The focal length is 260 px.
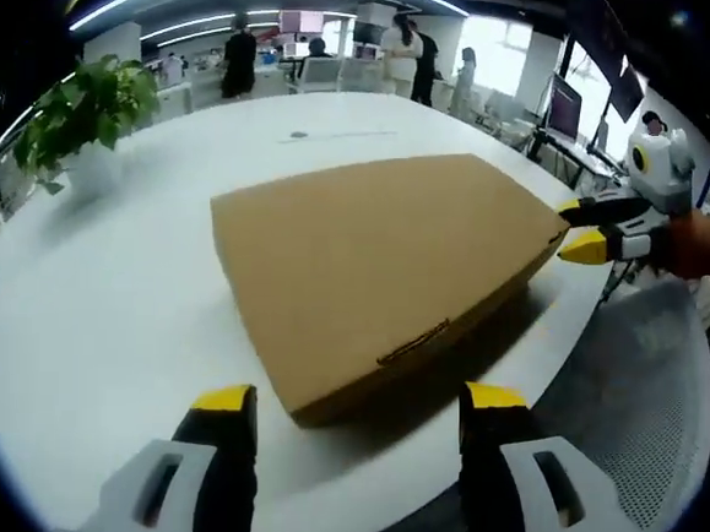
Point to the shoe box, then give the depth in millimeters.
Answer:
(380, 270), 140 millimeters

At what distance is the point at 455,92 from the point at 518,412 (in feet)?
16.407

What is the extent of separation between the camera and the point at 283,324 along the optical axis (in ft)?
0.373

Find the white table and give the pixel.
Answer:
(104, 300)

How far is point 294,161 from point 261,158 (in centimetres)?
6.4

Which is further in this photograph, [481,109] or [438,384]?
[481,109]

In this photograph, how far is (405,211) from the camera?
0.178m

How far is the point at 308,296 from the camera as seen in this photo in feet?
0.411

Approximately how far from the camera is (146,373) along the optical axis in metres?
0.150

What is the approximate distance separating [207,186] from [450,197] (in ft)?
1.131

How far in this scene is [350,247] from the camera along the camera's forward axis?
0.492ft

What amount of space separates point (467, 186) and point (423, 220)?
0.082 meters

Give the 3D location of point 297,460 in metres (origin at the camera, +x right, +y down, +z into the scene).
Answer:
(-0.039, 0.127, 0.132)

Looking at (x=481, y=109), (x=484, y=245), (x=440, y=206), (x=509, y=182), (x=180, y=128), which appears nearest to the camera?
(x=484, y=245)

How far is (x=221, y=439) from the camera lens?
0.061 meters

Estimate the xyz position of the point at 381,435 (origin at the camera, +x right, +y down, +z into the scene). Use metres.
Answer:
(0.018, 0.116, 0.150)

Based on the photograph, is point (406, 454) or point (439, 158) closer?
point (406, 454)

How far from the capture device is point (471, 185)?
218 millimetres

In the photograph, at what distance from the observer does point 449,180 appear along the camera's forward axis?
218 millimetres
